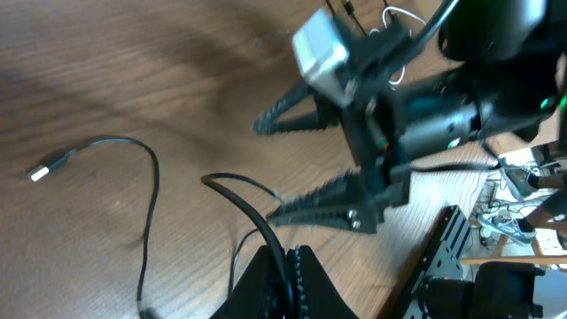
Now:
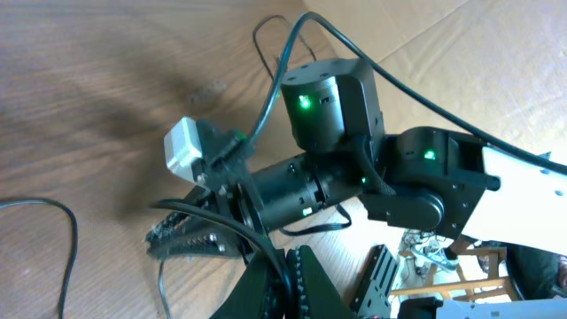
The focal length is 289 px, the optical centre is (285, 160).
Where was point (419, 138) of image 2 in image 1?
moved
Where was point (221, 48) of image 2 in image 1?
out of view
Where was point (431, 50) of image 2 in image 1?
out of view
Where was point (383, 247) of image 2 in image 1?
[455, 208]
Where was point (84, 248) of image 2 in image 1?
[163, 186]
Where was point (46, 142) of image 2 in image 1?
[124, 85]
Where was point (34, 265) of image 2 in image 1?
[124, 198]
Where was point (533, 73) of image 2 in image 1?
out of view
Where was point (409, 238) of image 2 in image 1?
[476, 207]
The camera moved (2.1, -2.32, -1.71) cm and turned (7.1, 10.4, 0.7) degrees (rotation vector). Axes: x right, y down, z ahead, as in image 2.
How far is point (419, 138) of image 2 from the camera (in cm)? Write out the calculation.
Match in image 1: it moved, so can't triangulate
Estimated depth ≈ 23.4 cm
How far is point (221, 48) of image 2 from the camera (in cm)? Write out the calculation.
Match in image 1: out of view, so can't triangulate
Estimated depth ≈ 51.9 cm
